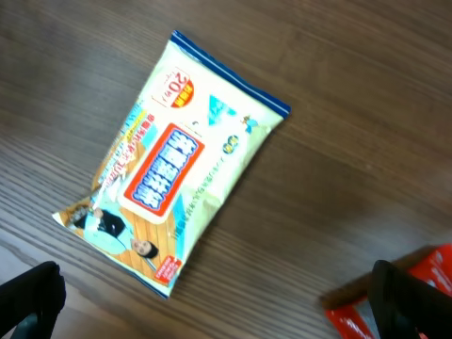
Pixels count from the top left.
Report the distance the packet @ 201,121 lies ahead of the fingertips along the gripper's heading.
Close to 0.216 metres.
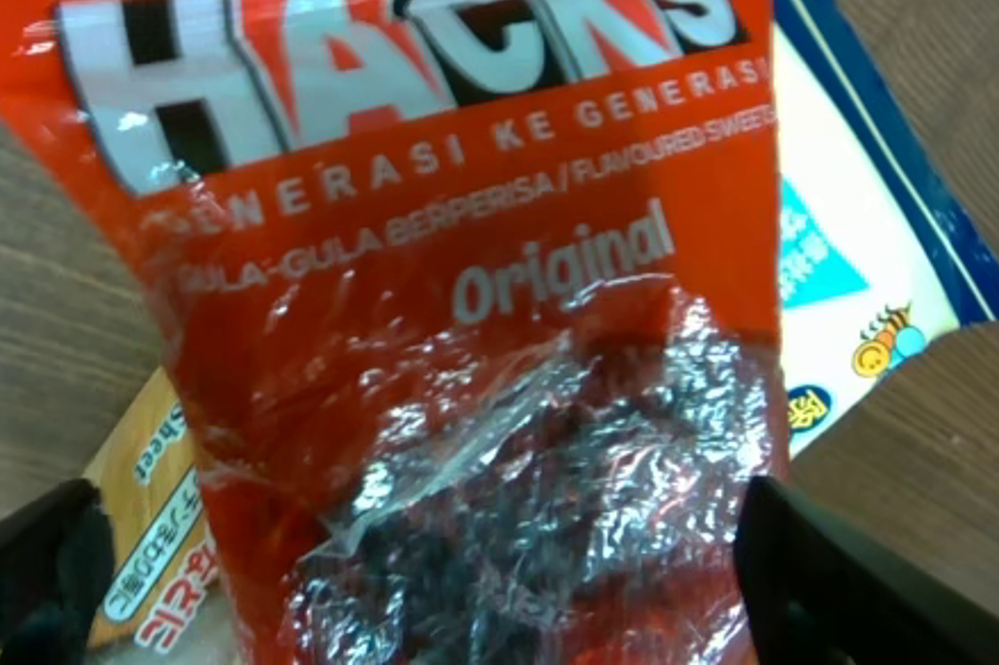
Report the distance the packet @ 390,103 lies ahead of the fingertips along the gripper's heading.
Close to 0.009 metres.
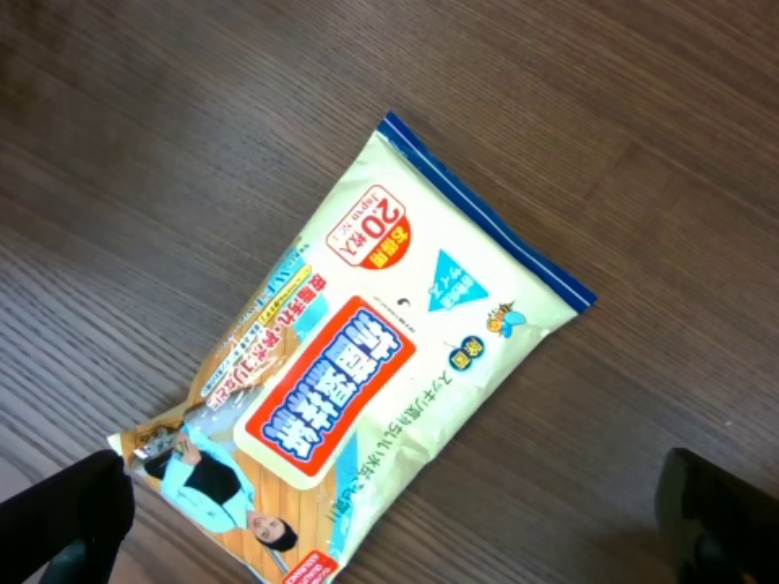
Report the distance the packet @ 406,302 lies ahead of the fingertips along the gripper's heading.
Close to 0.160 metres.
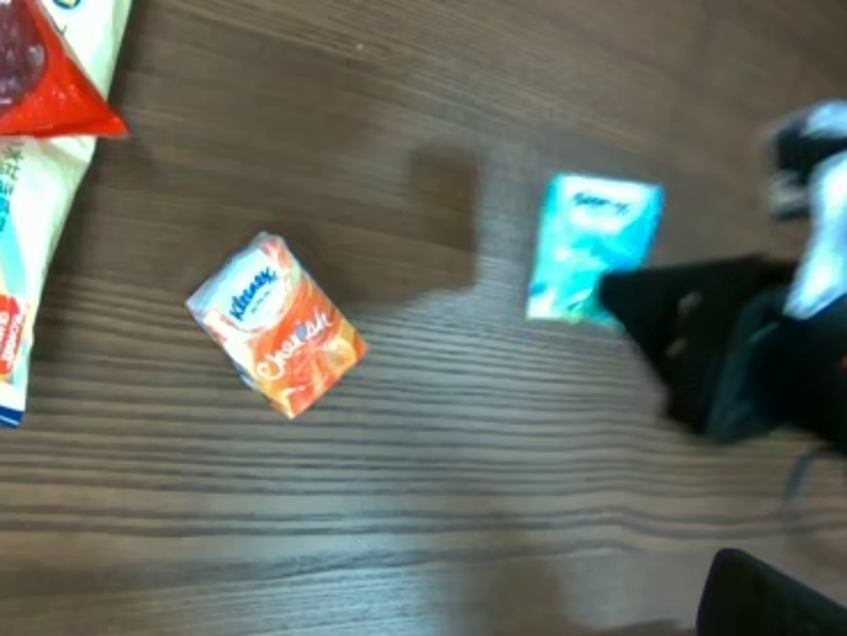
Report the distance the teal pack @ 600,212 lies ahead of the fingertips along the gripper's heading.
Close to 0.318 metres.
